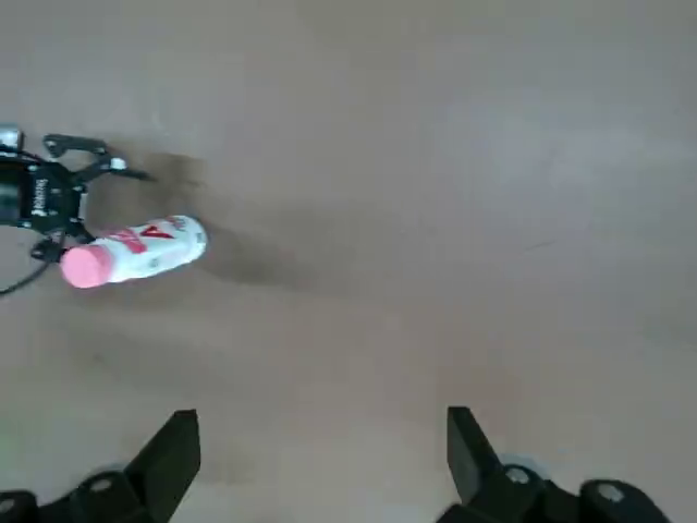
For the bottle to line up with the gripper, a person would need to move it in this view to the right.
Going from the bottle at (x=144, y=251) to the pink cap at (x=85, y=266) in camera left/right, up/down and forward/back terms: 2.7 cm left, 1.5 cm down and 5.3 cm back.
